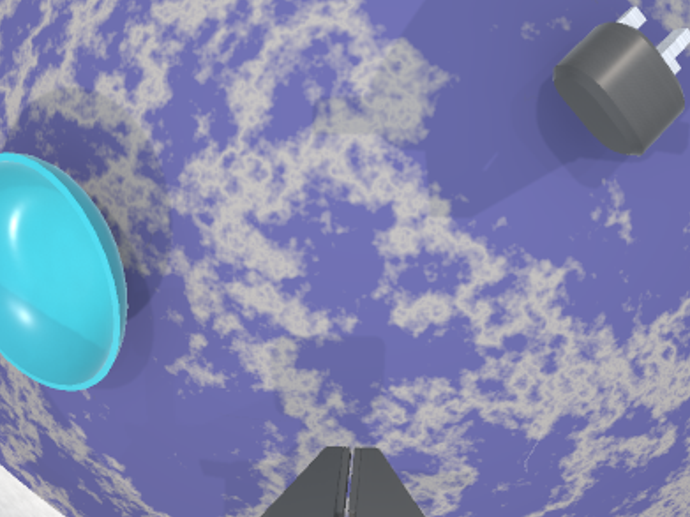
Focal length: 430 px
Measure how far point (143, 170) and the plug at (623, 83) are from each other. 6.6in
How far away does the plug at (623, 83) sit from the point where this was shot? 3.8in
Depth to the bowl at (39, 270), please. 6.8in
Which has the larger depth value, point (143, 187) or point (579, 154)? point (143, 187)
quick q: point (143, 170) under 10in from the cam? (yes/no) yes
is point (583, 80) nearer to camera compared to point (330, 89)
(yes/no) yes
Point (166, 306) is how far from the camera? 6.9in
